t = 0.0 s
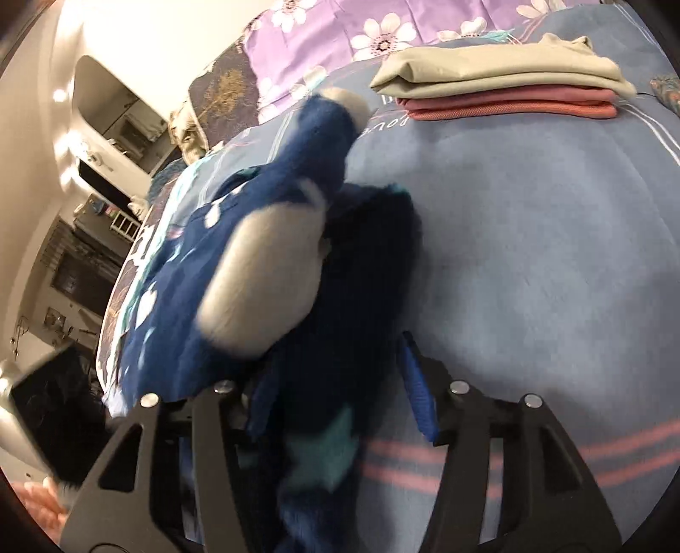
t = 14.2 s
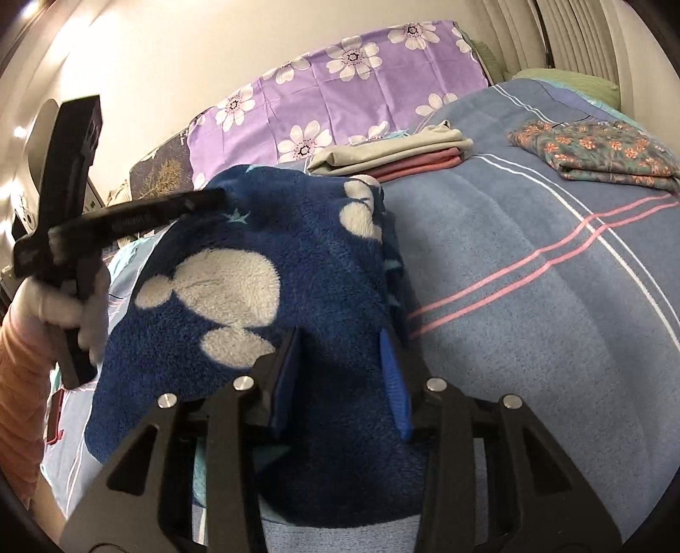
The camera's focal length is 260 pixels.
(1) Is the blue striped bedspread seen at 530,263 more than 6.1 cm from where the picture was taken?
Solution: yes
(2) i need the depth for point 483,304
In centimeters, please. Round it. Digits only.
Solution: 15
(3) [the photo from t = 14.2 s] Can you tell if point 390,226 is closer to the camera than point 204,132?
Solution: yes
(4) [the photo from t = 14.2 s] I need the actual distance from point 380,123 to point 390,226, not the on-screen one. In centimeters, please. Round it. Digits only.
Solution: 90
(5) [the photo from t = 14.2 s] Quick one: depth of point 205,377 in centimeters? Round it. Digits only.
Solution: 10
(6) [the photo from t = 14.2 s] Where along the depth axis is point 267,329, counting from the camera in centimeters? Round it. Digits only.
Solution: 12
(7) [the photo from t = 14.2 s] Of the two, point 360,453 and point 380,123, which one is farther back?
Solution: point 380,123
